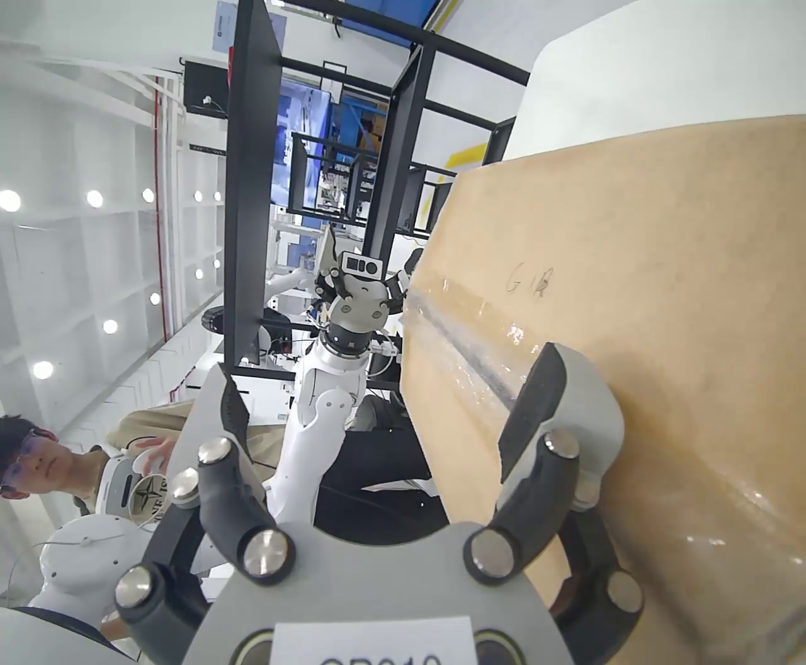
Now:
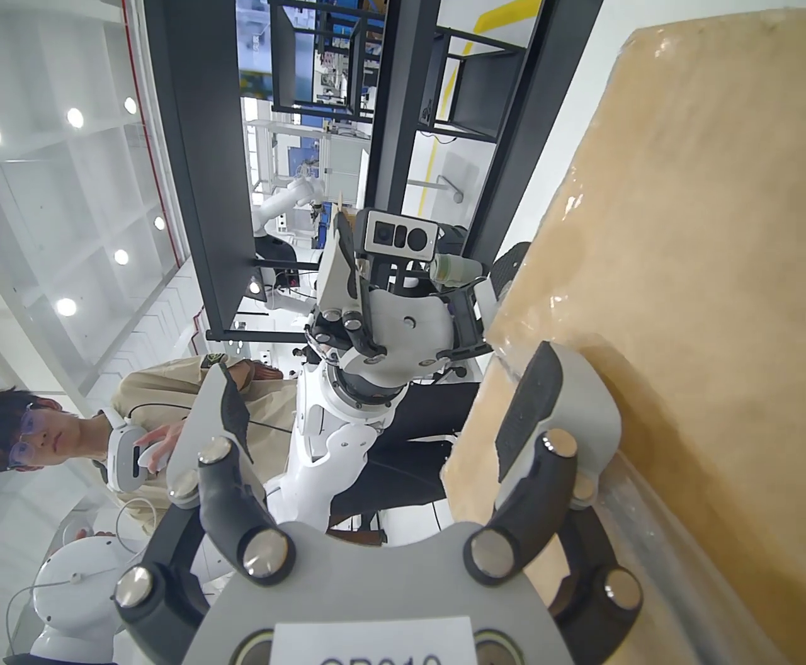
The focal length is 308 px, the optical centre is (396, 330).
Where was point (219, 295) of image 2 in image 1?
[234, 338]
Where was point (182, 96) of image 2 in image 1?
[239, 196]
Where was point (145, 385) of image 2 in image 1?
[143, 422]
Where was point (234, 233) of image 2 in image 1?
[251, 295]
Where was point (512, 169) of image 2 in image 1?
hidden
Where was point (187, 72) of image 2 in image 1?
[244, 182]
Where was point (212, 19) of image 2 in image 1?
[261, 149]
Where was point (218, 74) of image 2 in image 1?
[259, 184]
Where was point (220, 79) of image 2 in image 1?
[260, 187]
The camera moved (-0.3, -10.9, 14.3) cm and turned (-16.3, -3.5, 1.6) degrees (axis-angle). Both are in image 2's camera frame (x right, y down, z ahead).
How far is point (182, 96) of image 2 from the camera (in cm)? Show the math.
Same point in image 1: (239, 196)
Lens distortion: too large to triangulate
Depth ≈ 40.0 cm
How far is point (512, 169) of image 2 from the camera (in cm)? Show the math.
Same point in image 1: hidden, so can't triangulate
Depth ≈ 73.5 cm
